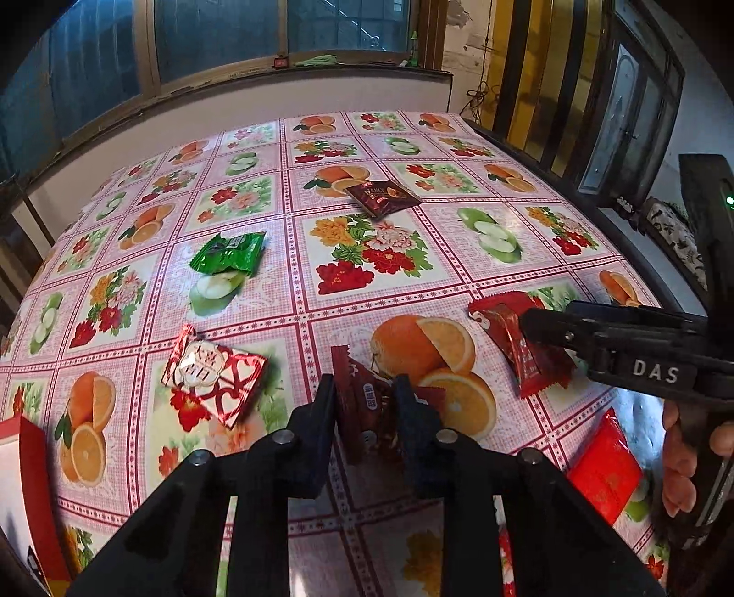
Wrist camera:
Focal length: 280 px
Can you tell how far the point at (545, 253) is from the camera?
23.5 cm
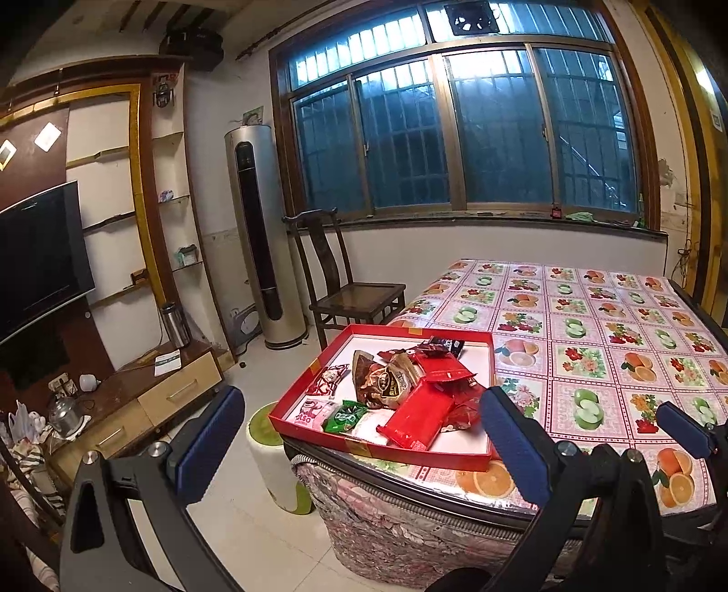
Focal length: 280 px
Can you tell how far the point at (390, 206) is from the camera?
190.4 cm
